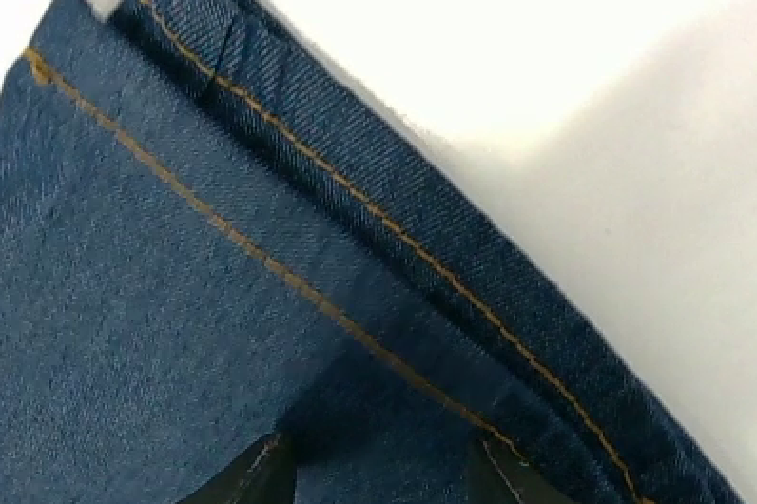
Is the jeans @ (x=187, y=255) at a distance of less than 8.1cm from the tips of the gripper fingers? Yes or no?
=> Yes
